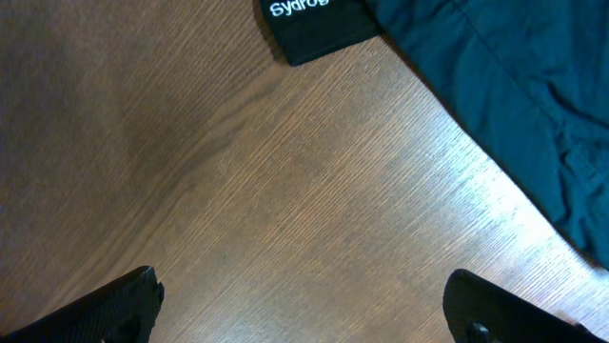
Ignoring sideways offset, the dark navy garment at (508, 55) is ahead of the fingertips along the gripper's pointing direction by 156 millimetres.
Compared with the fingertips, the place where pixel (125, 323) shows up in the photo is lower.
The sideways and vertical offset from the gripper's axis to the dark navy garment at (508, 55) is 143 millimetres right and 55 millimetres up.
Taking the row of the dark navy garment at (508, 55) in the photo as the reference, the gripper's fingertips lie below it.
